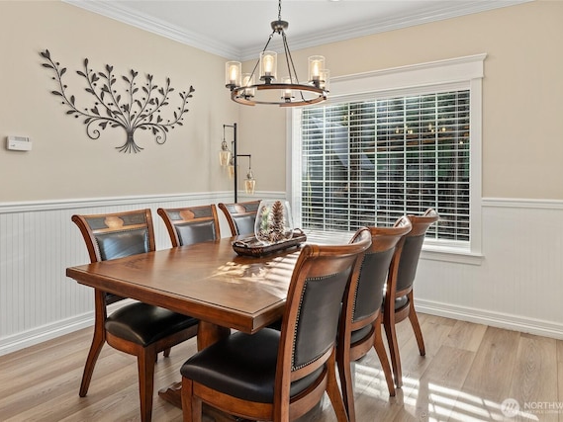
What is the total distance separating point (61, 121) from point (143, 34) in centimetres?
118

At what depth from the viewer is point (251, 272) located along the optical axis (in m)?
1.93

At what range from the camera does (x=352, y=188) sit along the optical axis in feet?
13.7

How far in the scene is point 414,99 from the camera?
376 centimetres

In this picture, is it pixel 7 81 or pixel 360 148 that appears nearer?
pixel 7 81

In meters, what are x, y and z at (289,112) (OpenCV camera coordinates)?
(0.08, -1.08, 4.39)

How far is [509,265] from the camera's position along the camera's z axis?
331 centimetres

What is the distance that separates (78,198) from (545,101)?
3.72m

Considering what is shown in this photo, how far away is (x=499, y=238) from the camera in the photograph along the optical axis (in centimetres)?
335

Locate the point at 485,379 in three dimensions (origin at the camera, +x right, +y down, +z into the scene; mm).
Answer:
(1240, 1024, 2481)

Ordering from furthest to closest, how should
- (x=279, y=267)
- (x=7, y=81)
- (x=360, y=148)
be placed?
(x=360, y=148) > (x=7, y=81) > (x=279, y=267)

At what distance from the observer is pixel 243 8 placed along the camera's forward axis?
3.48 meters

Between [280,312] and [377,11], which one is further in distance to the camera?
[377,11]

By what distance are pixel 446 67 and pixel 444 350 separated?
2314 millimetres

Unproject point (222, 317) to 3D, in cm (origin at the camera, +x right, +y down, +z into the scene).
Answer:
(-21, 37, 140)

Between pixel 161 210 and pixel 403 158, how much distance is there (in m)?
2.34

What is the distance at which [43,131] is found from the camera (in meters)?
3.00

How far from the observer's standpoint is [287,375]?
4.58 feet

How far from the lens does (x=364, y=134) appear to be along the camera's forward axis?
160 inches

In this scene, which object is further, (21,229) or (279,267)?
(21,229)

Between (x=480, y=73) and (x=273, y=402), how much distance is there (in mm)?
3118

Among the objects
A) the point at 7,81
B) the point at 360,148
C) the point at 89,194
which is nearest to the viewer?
the point at 7,81

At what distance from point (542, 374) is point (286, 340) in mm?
2067
